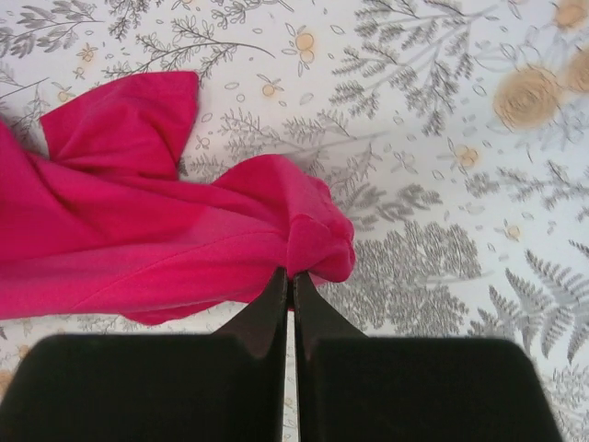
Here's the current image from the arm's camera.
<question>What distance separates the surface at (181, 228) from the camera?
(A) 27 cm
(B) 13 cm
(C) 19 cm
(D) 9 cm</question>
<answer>A</answer>
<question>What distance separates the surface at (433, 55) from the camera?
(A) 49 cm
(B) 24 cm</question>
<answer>B</answer>
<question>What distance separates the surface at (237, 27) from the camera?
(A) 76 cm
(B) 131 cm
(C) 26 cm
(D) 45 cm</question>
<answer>C</answer>
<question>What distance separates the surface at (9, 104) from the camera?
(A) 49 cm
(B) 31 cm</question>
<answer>B</answer>
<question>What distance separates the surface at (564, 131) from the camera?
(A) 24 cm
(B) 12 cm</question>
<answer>A</answer>
